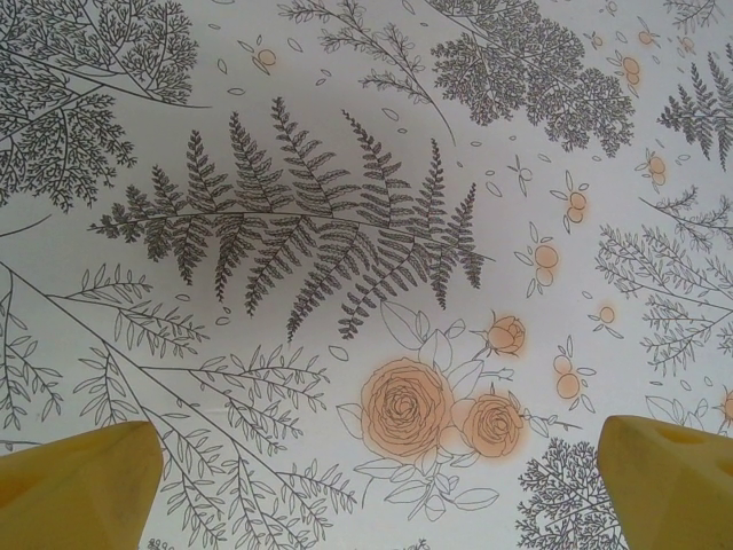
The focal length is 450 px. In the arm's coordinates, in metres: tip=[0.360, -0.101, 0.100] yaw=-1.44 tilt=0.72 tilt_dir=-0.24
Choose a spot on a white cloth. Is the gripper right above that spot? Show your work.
White cloth: at (345, 93)
Spot straight below the gripper: (311, 408)
Offset right in the image ≈ 0.012 m
Offset up in the image ≈ 0.135 m
Image right, in the arm's axes = (cos(yaw), sin(yaw)) = (cos(-1.44), sin(-1.44)) = (0.130, -0.991)
Image up, in the arm's axes = (-sin(yaw), cos(yaw)) = (0.991, 0.130)
Move = offset right × image right + offset up × image up = 0.012 × (0.130, -0.991) + 0.135 × (0.991, 0.130) = (0.135, 0.006) m
Goal = tip + move = (0.360, -0.101) + (0.135, 0.006) = (0.495, -0.095) m
Distance to move = √(0.135² + 0.006²) = 0.135 m
Lined up (within 0.02 m)? 0.135 ≥ 0.02, so no
